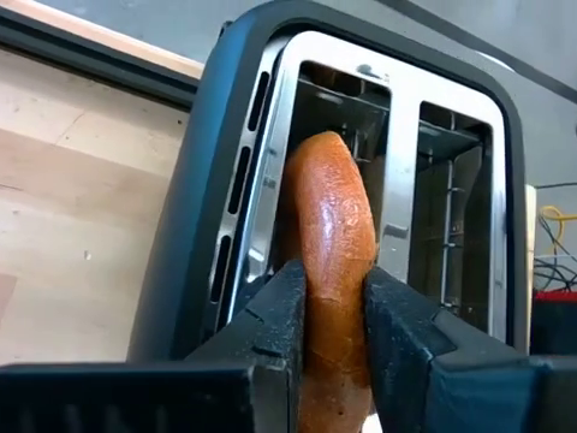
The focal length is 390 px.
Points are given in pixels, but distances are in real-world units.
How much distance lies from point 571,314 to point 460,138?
1208mm

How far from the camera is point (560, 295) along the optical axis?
3.715 feet

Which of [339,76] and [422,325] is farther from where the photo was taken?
[339,76]

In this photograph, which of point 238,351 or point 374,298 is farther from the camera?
point 374,298

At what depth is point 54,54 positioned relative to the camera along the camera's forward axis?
0.266 metres

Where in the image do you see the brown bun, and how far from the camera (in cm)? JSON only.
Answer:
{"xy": [331, 260], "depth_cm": 9.5}

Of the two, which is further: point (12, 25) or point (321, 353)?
point (12, 25)

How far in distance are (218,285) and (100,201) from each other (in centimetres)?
19.2

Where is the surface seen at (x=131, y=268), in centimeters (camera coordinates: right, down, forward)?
(-10.6, 3.5, 26.8)

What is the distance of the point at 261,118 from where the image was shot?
0.125 m

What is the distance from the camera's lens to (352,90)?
136 mm

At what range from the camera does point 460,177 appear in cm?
15.5

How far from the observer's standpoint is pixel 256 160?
12.0cm

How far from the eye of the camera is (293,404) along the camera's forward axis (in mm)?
77

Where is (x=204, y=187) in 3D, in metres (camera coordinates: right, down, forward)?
(-0.025, -0.009, 0.117)

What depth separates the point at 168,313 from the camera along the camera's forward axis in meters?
0.111

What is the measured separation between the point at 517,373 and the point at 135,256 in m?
0.265

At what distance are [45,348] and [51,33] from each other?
0.674 ft
